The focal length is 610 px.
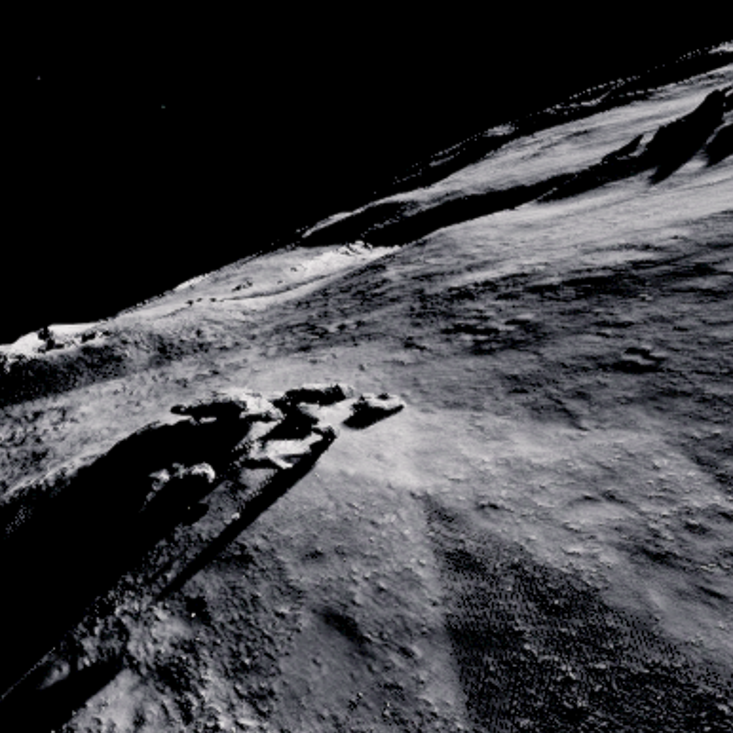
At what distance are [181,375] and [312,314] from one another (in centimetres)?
731

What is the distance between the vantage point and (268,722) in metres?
7.98

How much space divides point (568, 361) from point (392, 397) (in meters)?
3.92

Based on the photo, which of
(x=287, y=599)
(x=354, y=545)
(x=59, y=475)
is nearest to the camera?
(x=287, y=599)

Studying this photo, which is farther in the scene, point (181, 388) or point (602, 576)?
point (181, 388)

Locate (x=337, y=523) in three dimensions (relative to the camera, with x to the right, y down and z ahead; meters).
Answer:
(-0.58, 2.57, 10.77)

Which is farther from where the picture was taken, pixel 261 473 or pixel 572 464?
pixel 261 473

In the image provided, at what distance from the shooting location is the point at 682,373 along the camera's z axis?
39.9 ft

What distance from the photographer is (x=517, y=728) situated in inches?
288

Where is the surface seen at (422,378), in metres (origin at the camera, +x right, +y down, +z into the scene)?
(1.31, 0.23, 16.02)

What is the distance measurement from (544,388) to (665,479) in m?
3.83

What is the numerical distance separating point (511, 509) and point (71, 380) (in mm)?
34615

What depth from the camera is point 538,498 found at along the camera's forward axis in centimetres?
1008

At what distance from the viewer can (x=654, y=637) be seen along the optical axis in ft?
25.0

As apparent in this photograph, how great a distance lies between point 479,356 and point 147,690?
418 inches

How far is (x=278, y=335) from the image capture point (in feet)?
96.6

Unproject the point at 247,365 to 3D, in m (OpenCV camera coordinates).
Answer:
(-5.02, -0.09, 25.01)

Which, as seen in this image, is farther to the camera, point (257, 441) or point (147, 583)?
point (257, 441)

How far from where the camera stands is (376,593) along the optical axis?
9311 millimetres

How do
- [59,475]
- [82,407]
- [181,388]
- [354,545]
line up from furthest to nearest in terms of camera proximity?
[82,407] → [181,388] → [59,475] → [354,545]

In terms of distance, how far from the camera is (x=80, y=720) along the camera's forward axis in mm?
8183

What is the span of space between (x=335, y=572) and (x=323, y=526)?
3.47ft

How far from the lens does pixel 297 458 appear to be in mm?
11093
